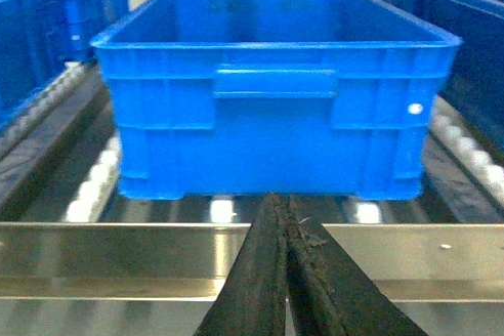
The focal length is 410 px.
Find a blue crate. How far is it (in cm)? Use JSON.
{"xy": [282, 87], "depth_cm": 35.1}
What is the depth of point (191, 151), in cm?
40.4
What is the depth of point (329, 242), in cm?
8.2
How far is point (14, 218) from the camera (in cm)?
43.6
